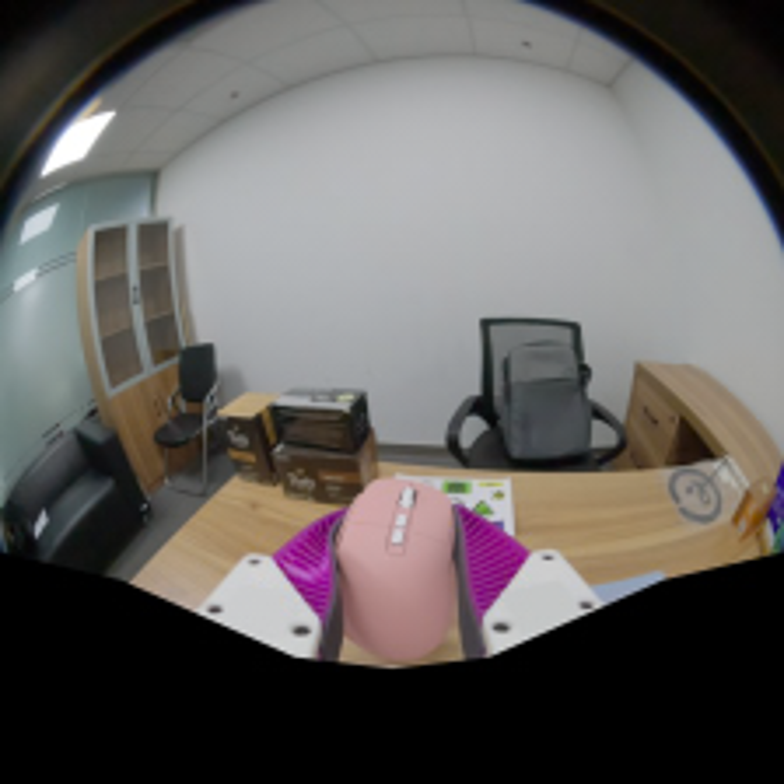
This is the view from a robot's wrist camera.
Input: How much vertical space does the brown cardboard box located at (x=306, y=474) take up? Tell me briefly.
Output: I'd say 9.9 centimetres.
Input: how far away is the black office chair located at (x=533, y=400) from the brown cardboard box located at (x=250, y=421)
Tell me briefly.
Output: Straight line: 87.5 centimetres.
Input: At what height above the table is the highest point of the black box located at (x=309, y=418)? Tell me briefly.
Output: It reaches 17.4 centimetres.
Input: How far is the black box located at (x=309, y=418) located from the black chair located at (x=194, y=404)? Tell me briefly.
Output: 214.2 centimetres
